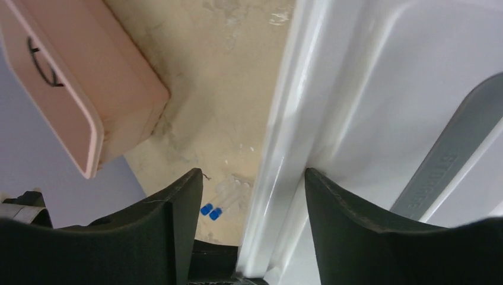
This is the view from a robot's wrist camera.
which way to nudge the arm for the pink bin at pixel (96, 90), left or right
[A] left
[B] right
A
How far past the fingertips, in the pointing direction, is the pink bin?
[A] 72 centimeters
[B] 38 centimeters
[C] 20 centimeters
[D] 11 centimeters
C
